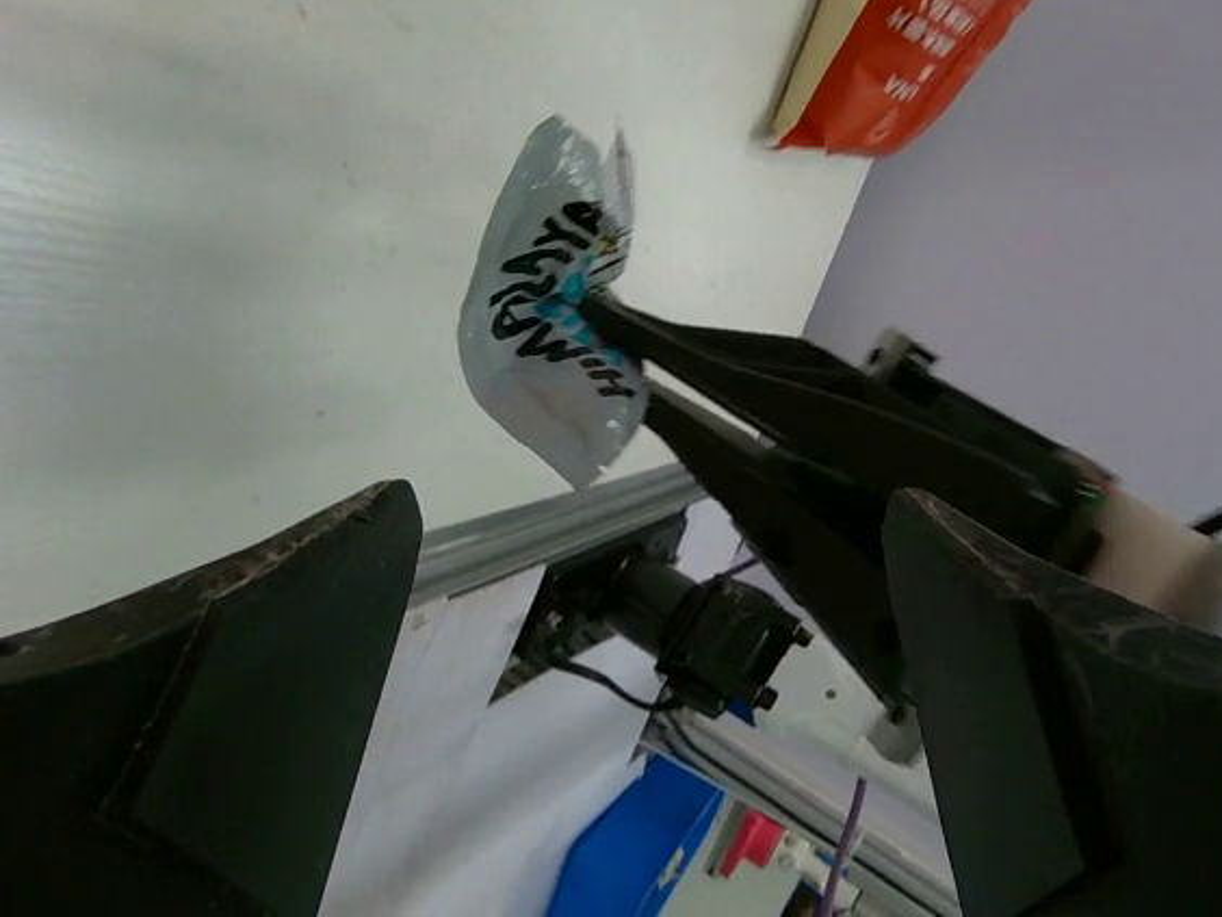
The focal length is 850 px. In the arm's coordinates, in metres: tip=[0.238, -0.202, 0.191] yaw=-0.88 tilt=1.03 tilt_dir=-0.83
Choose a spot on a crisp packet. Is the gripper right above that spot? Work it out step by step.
Crisp packet: pixel (566, 391)
Where the gripper would land: (67, 208)
Error right in the image ≈ 0.028 m
Error up in the image ≈ -0.022 m
Image right, in the arm's axes = (cos(yaw), sin(yaw)) = (cos(-0.88), sin(-0.88)) = (0.637, -0.771)
Image up, in the arm's axes = (-sin(yaw), cos(yaw)) = (0.771, 0.637)
Move = error right × image right + error up × image up = 0.028 × (0.637, -0.771) + (-0.022) × (0.771, 0.637) = (0.001, -0.036) m
Goal = tip + move = (0.238, -0.202) + (0.001, -0.036) = (0.239, -0.238) m
Length of the move = √(0.001² + (-0.036)²) = 0.036 m
Lined up (within 0.02 m)? 0.036 ≥ 0.02, so no
